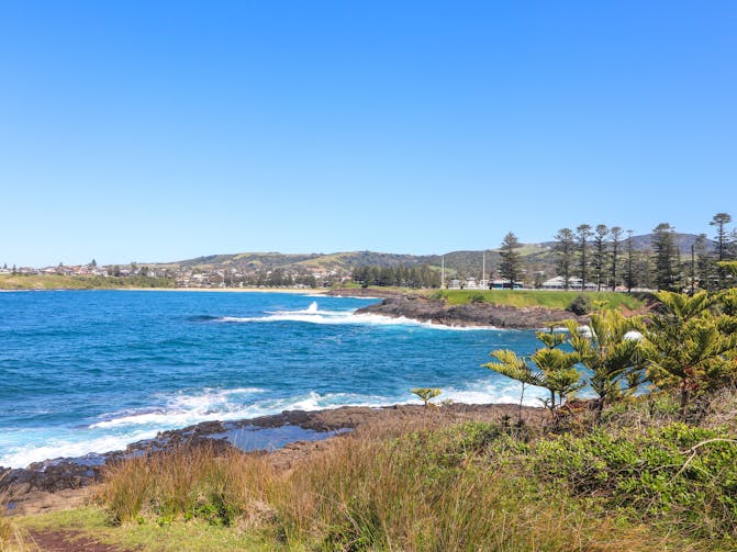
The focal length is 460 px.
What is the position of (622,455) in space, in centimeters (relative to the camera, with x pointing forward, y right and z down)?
(487, 273, 194)

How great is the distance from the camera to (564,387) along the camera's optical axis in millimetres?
8772

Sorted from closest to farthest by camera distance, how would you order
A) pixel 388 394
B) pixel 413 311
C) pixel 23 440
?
pixel 23 440, pixel 388 394, pixel 413 311

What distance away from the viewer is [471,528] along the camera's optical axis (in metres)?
3.61

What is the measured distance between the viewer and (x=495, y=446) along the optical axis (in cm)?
615

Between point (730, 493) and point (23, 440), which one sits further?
point (23, 440)

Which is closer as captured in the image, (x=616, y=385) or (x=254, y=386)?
(x=616, y=385)

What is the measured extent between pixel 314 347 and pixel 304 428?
824 inches

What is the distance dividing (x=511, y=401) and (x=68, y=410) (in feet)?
58.6

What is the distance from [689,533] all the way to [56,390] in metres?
24.2

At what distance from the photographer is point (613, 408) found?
8495 mm

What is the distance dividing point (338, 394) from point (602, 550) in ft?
60.1

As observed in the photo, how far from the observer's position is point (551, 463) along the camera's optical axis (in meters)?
5.22

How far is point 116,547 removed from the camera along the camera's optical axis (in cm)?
530

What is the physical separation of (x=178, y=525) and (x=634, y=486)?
5320 millimetres

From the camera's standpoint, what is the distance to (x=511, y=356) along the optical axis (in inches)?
377

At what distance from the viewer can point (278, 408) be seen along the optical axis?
1857 centimetres

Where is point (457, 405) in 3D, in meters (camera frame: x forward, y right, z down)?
(17.65, 3.45, 5.04)

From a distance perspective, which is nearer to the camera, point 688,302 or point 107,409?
point 688,302

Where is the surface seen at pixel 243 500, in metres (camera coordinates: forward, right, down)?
(6.06, -1.64, 2.97)

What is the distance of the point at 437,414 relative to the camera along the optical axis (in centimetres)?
1325

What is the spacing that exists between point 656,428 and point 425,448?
281cm

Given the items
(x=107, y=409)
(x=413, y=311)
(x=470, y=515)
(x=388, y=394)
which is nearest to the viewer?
(x=470, y=515)
